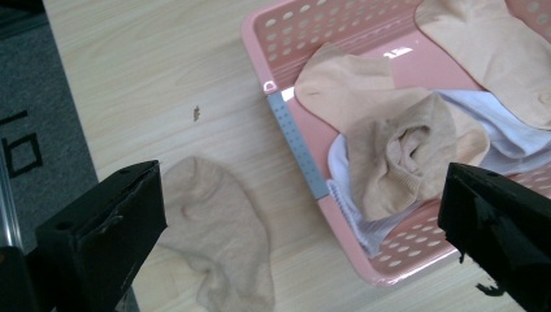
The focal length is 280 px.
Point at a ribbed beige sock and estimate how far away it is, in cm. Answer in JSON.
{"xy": [402, 148], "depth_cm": 22.1}
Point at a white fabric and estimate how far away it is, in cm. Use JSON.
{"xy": [519, 152], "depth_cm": 23.4}
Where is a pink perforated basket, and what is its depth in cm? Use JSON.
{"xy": [369, 26], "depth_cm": 28.9}
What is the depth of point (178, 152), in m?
0.28
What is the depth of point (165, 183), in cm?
26.3
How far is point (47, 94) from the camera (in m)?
0.97
